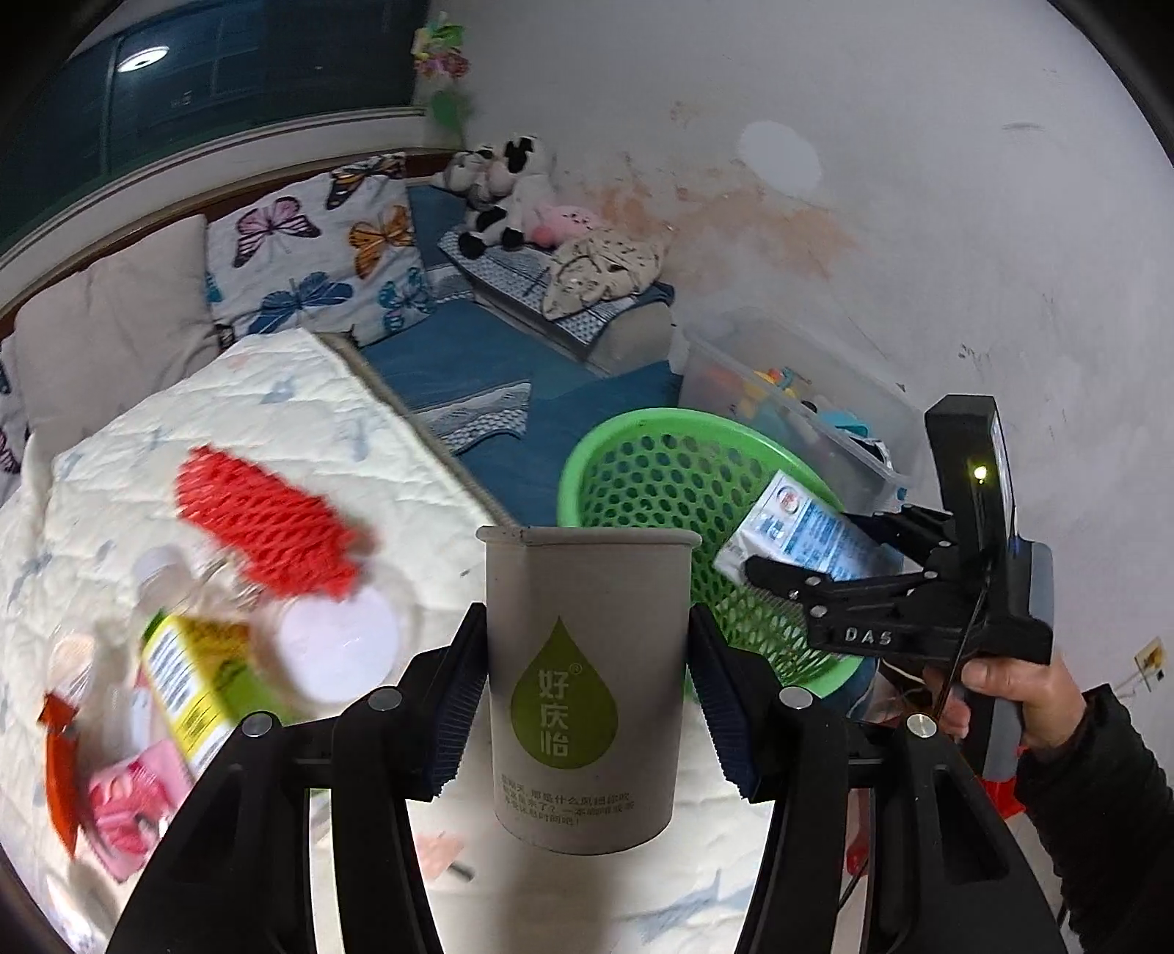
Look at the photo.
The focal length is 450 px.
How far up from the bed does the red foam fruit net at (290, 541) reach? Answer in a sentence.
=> Its top is 8.5 cm up.
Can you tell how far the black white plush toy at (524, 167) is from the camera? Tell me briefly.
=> About 94.0 cm from the camera.
